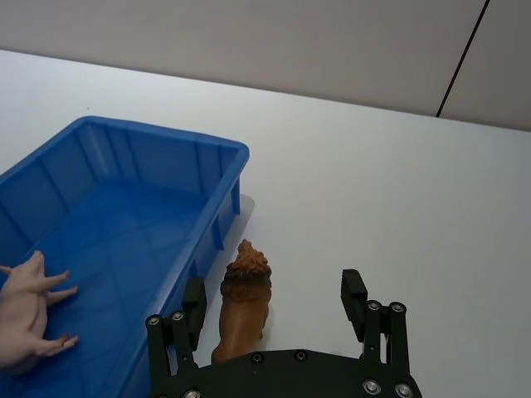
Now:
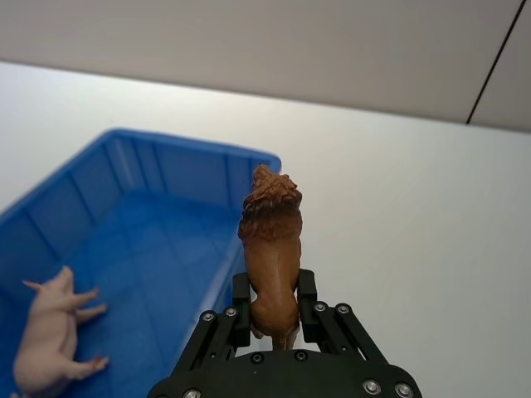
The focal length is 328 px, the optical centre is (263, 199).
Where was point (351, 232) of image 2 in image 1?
[317, 220]
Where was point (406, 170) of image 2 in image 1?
[373, 161]
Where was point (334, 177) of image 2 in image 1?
[305, 166]
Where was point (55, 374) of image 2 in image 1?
[23, 351]
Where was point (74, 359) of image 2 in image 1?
[43, 337]
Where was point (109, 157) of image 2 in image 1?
[81, 145]
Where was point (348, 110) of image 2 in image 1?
[323, 102]
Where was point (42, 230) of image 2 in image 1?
[13, 215]
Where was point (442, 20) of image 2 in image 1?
[412, 16]
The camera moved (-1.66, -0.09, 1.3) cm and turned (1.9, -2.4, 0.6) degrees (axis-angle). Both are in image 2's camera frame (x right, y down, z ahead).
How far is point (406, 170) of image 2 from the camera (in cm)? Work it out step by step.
In image 1: (373, 161)
Lens distortion: small
Corrected for the turn = (373, 161) rotated by (-1.9, 2.4, -0.6) degrees = (388, 170)
Shift in x = 388 - 406 = -18 px
Pixels from centre = 388 - 263 = 125 px
Depth = (focal length * move right - pixels from centre * move ahead) / shift = (328 * (-1.66) - 125 * 1.3) / (-18) = (-544.48 - 162.5) / (-18) = -706.98 / (-18) = 39.3 cm
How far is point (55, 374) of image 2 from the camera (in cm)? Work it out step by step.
In image 1: (23, 351)
Lens distortion: small
Corrected for the turn = (23, 351) rotated by (-1.9, 2.4, -0.6) degrees = (42, 362)
Shift in x = 42 - 55 = -13 px
Pixels from centre = 42 - 263 = -221 px
Depth = (focal length * move right - pixels from centre * move ahead) / shift = (328 * (-1.66) - (-221) * 1.3) / (-13) = (-544.48 - (-287.3)) / (-13) = -257.18 / (-13) = 19.8 cm
